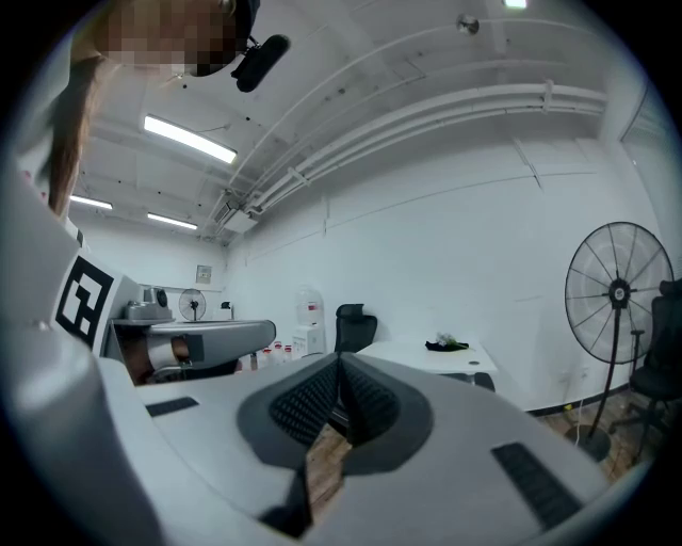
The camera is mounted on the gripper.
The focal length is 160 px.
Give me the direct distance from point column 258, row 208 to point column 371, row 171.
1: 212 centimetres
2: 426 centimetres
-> 1
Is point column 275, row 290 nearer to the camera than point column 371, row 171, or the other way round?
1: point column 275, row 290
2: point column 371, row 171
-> 2
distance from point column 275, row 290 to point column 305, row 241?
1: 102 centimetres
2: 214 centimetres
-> 1
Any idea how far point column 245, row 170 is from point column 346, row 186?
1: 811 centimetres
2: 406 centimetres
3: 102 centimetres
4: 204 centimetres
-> 4
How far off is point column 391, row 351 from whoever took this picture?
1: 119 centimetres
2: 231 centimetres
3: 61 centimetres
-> 1
